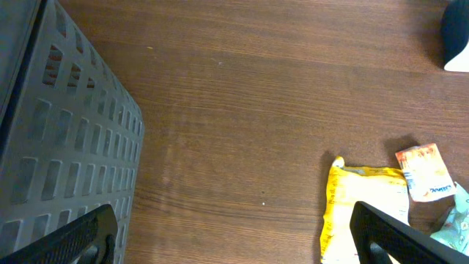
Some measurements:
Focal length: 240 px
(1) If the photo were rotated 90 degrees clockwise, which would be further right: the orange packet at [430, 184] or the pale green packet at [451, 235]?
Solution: the orange packet
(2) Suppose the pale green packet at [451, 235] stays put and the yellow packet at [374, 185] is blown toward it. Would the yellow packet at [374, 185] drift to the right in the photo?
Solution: yes
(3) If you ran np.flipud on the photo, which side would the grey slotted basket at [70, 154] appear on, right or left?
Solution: left
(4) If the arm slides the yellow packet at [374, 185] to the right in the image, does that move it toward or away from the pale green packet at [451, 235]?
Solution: toward
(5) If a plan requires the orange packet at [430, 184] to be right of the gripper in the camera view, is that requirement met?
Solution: yes
